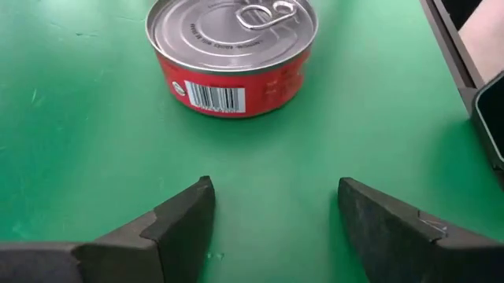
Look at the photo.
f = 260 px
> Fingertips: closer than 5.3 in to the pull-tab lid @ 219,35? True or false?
true
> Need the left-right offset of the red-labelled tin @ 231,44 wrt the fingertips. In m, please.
0.020 left
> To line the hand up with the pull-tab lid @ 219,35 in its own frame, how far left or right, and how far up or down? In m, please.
0.026 left, then 0.062 up
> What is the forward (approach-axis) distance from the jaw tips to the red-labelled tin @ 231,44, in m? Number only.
0.025
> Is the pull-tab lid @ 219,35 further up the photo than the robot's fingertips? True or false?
true
